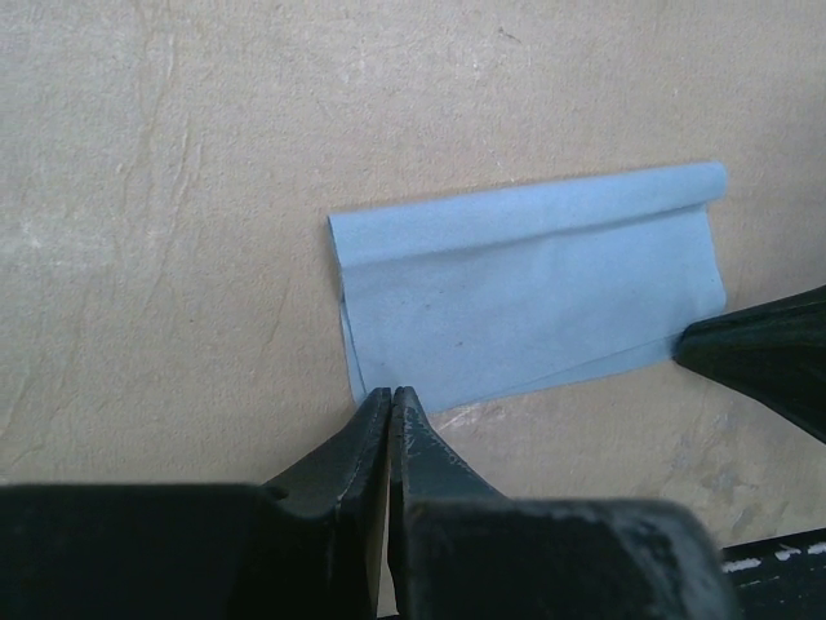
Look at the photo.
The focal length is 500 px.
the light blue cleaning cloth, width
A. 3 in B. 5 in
A. 3 in
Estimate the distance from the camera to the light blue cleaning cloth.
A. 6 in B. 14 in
A. 6 in
